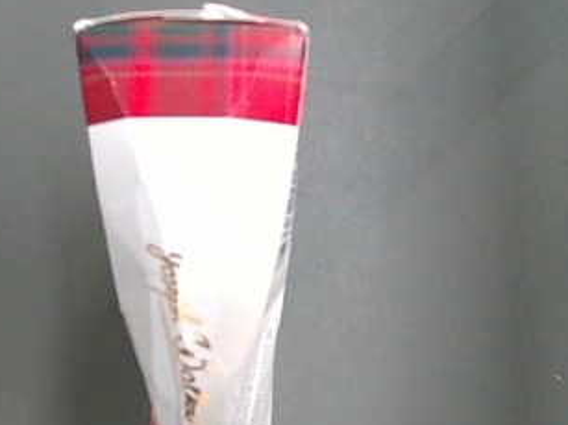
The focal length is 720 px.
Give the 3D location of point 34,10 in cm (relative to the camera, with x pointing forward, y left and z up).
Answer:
(46.7, 16.2, 13.1)

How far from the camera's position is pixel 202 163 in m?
0.13

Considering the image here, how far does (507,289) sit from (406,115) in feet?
0.45

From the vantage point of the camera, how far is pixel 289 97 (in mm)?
137

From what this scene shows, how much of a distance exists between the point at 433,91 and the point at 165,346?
15.83 inches

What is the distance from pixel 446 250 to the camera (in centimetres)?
49.3

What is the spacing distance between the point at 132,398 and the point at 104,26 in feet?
1.22

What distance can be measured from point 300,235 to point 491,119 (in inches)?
5.99

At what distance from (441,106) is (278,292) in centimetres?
37.6

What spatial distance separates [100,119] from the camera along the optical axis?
0.13 metres

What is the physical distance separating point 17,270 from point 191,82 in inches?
14.47

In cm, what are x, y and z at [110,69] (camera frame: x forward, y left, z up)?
(13.4, 3.2, 2.6)

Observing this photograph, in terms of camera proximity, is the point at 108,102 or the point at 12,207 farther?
the point at 12,207

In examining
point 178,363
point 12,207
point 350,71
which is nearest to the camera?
point 178,363

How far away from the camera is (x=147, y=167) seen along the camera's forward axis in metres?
0.13

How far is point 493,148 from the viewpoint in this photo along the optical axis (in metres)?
0.50

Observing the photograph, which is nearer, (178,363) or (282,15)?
(178,363)

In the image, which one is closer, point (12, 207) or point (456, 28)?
point (12, 207)

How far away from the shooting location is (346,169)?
487mm

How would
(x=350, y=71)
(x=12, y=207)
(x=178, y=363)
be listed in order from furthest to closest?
1. (x=350, y=71)
2. (x=12, y=207)
3. (x=178, y=363)

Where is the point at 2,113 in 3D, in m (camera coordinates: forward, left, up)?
(0.462, 0.183, 0.064)

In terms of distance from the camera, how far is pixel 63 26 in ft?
1.54

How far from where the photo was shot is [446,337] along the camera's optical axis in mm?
491
